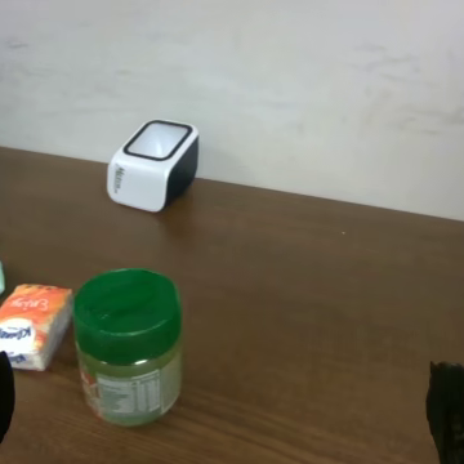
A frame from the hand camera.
### Toward which side of the frame must the orange-and-white packet be moved to get to the jar? Say left or right.
right

### After the gripper moves 0.3 m in its pointing direction, are the fingertips beyond the point level with the jar?
yep

